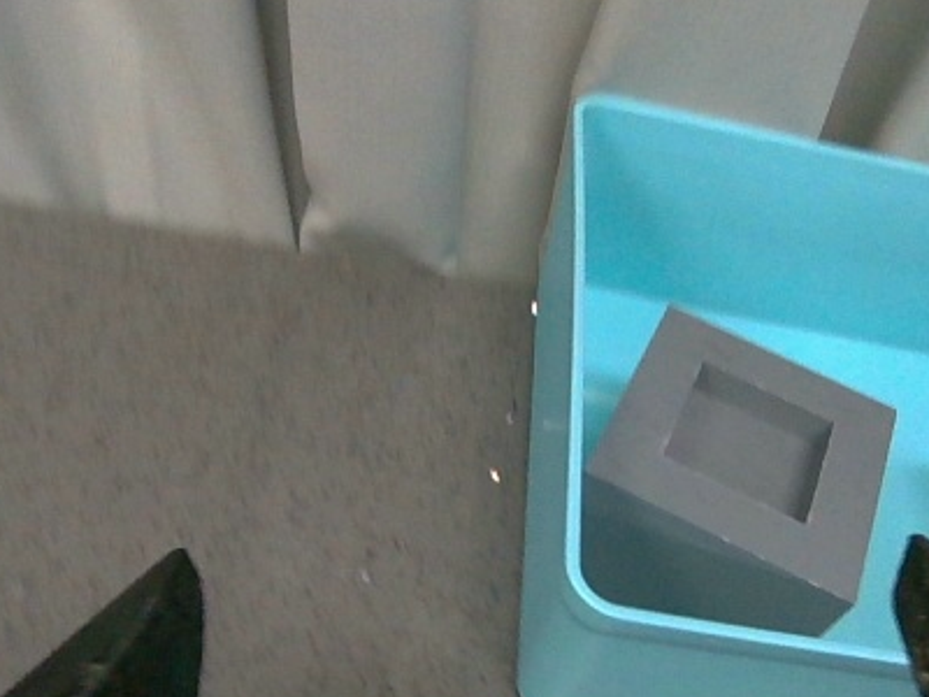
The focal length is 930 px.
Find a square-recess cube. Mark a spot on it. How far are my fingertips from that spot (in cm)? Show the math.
Where the fingertips would meet: at (542, 575), depth ~ 10.2 cm
Square-recess cube: at (737, 463), depth ~ 31.0 cm
Ahead = object depth - fingertip depth = 31.0 - 10.2 = 20.8 cm
Right of the fingertips ~ 8.6 cm
Down from the fingertips ~ 0.0 cm
Distance = sqrt(ahead**2 + right**2 + down**2) = sqrt(20.8**2 + 8.6**2 + 0.0**2) = 22.5 cm
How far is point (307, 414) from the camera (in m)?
0.394
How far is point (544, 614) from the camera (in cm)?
28.0
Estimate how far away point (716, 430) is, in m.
0.318
